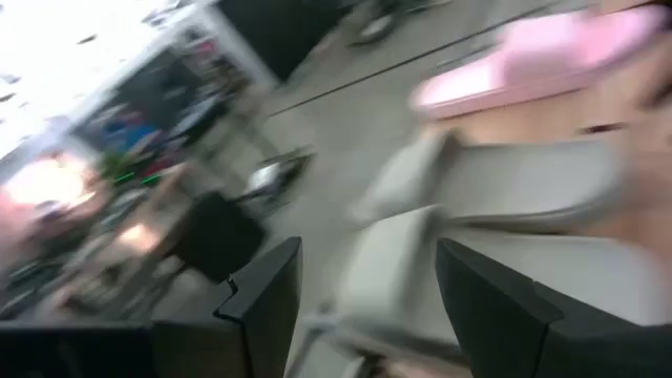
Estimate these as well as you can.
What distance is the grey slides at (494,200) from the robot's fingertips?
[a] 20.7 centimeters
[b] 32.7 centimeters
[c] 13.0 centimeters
a
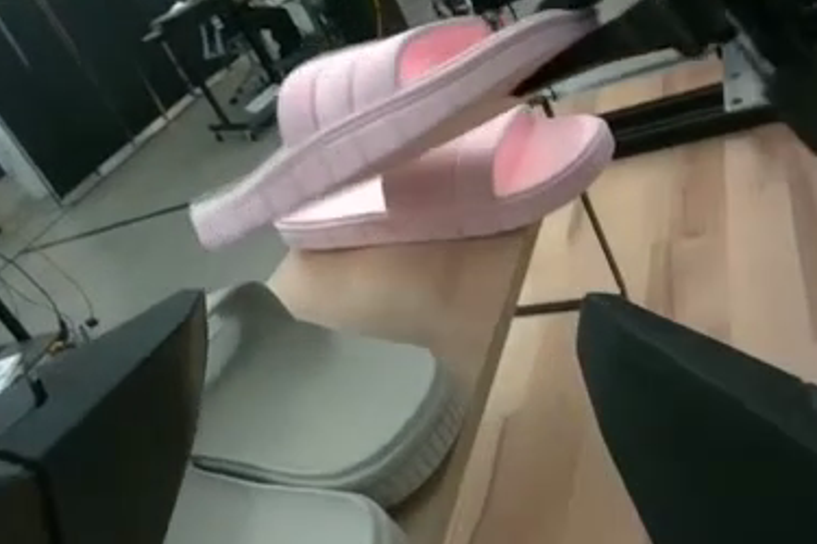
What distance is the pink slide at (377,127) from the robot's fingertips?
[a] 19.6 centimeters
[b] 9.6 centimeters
a
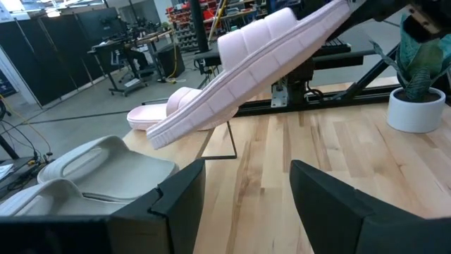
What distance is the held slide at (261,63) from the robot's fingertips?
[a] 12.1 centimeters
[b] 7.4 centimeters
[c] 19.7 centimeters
a
